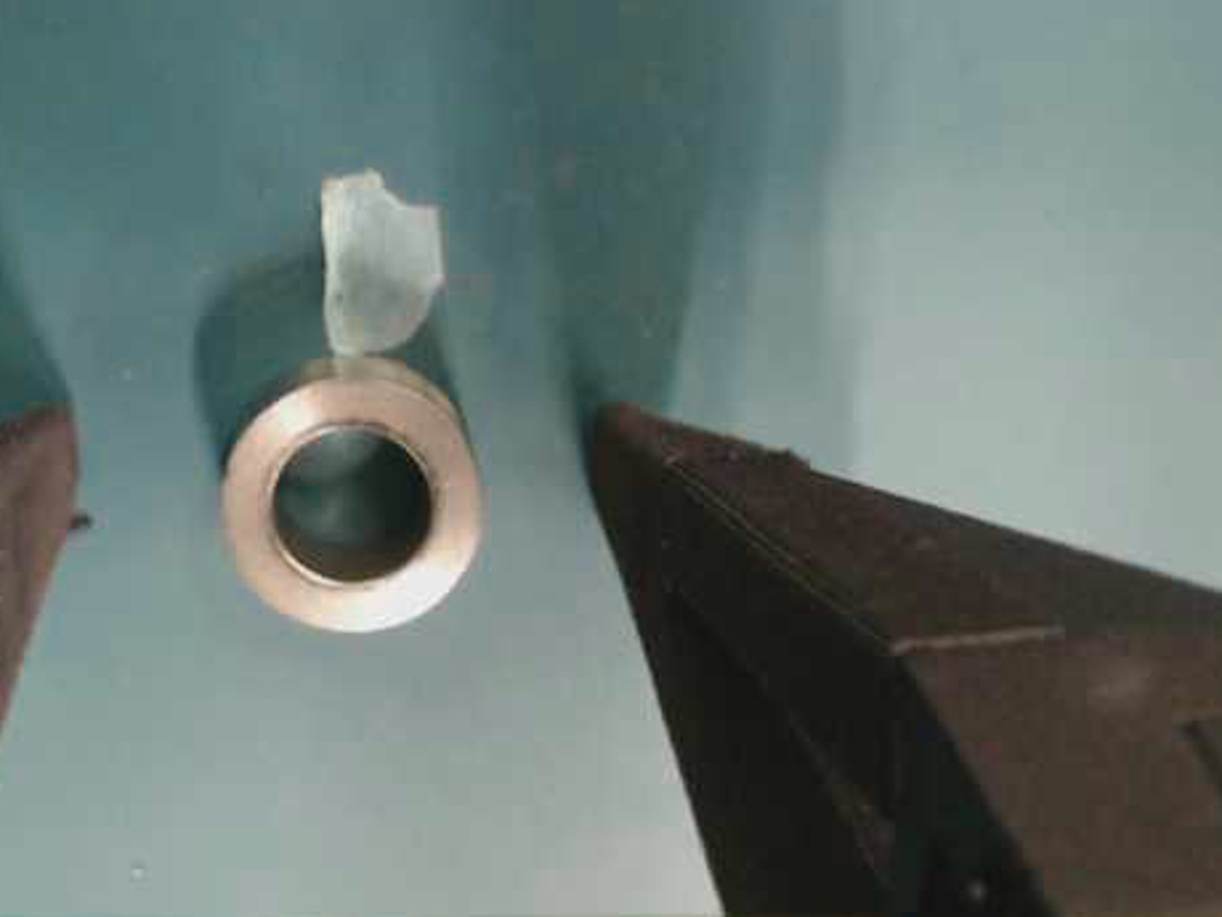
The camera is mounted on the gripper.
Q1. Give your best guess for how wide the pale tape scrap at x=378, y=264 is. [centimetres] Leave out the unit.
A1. 1.0

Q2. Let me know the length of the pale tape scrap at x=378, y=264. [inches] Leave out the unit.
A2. 0.6

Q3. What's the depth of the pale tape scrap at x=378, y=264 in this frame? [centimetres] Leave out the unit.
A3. 14.7

